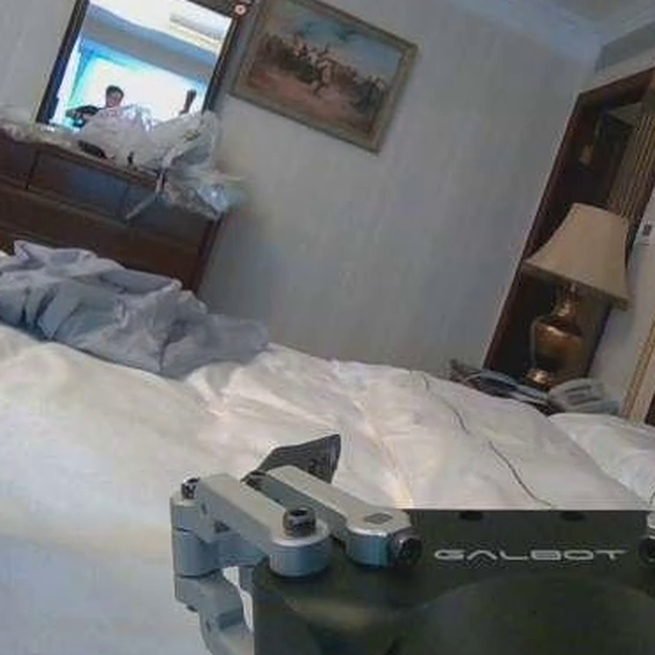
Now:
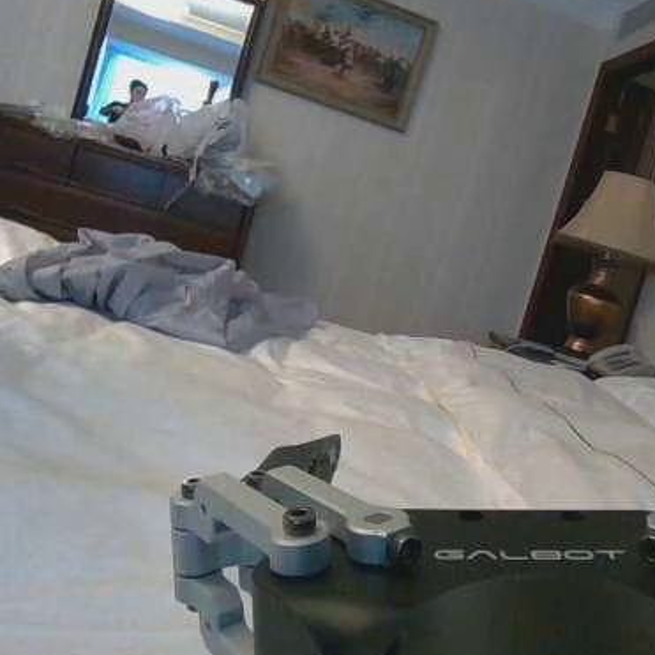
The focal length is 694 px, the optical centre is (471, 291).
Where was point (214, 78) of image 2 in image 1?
[192, 88]
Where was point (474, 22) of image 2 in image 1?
[453, 47]
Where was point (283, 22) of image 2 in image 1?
[260, 36]
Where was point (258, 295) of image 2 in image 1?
[205, 317]
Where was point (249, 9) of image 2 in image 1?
[227, 22]
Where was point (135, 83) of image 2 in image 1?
[111, 89]
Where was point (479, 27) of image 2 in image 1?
[458, 53]
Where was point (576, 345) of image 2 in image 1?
[538, 377]
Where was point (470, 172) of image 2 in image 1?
[442, 196]
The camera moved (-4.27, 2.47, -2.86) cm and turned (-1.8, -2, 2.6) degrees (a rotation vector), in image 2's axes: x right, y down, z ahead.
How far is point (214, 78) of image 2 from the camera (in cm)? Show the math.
In image 1: (192, 88)
Lens distortion: small
Without the rotation = (192, 88) rotated by (1.8, 2, -2.6) degrees = (208, 79)
Parallax in x = 208 - 214 = -6 px, too small to triangulate
Depth by eye: about 342.9 cm
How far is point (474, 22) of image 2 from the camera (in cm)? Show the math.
In image 1: (453, 47)
Lens distortion: small
Without the rotation = (453, 47) rotated by (1.8, 2, -2.6) degrees = (465, 23)
Parallax in x = 465 - 474 = -9 px, too small to triangulate
Depth by eye: about 375.2 cm
